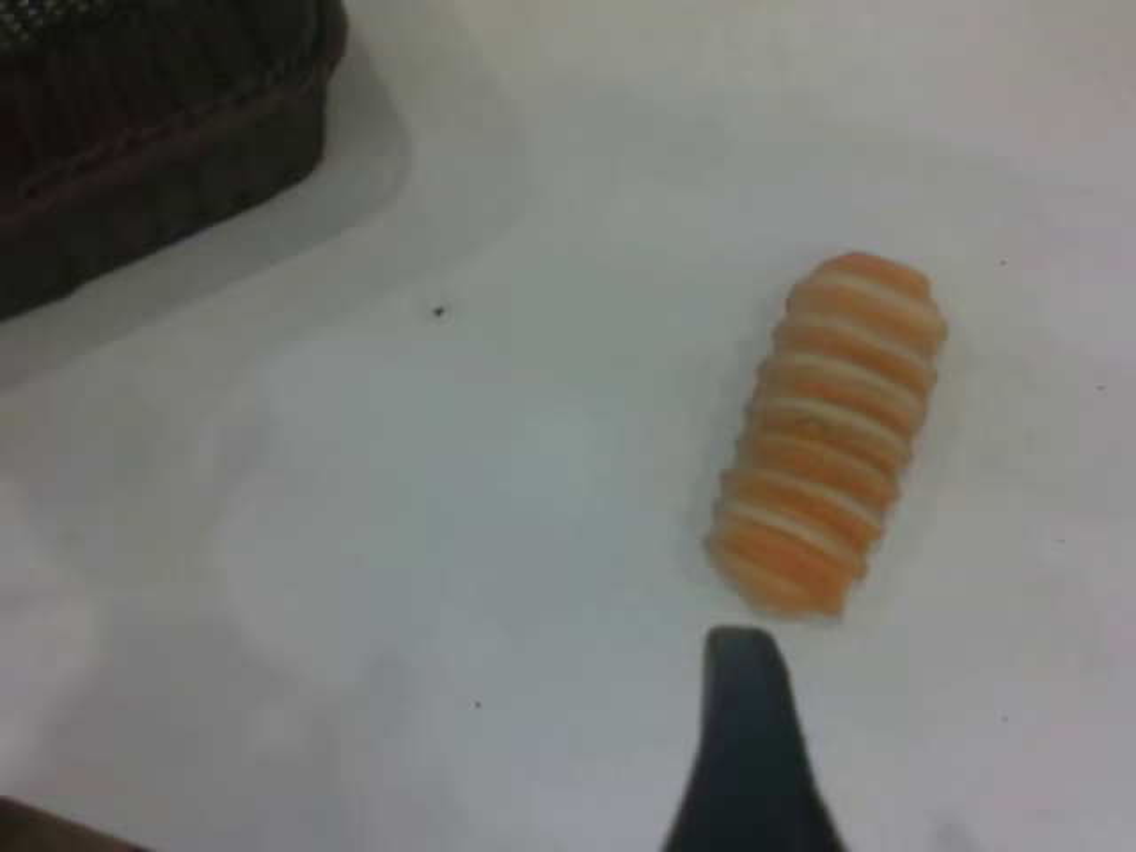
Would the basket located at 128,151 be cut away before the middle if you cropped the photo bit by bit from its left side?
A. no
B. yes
B.
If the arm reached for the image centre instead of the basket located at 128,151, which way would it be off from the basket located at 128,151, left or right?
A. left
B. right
B.
